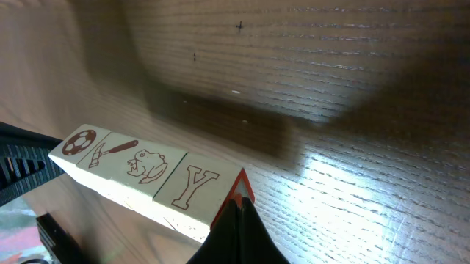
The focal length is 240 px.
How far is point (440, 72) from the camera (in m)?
0.082
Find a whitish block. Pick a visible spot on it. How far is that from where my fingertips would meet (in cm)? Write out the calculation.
Where the fingertips would meet: at (232, 218), depth ≈ 9.5 cm
Whitish block: at (203, 182), depth ≈ 10.0 cm
Forward = object depth - fingertip depth = 10.0 - 9.5 = 0.5 cm
Right of the fingertips ≈ -1.2 cm
Down from the fingertips ≈ -1.3 cm
Straight-line distance = √(forward² + right² + down²) = √(0.5² + (-1.2)² + (-1.3)²) = 1.8 cm
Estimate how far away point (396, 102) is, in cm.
9.2
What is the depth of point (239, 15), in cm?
12.4
